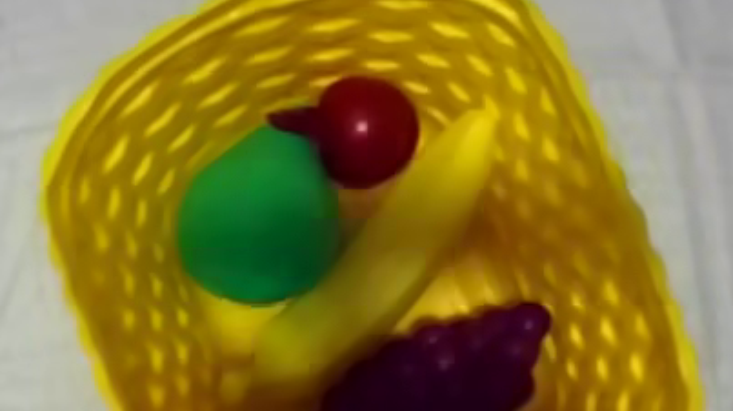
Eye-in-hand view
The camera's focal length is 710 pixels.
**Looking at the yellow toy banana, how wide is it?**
The real width of the yellow toy banana is roughly 3.6cm.

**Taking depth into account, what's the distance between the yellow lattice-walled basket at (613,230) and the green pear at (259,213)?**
From the yellow lattice-walled basket to the green pear it is 12.8cm.

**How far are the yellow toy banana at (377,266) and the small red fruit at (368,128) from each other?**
Going straight from the yellow toy banana to the small red fruit covers 5.6cm.

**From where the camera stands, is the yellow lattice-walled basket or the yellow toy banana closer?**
Comparing the yellow lattice-walled basket with the yellow toy banana, the nearer to the camera is the yellow lattice-walled basket.

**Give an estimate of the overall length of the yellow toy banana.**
Measured end to end, the yellow toy banana is approximately 13.4cm.

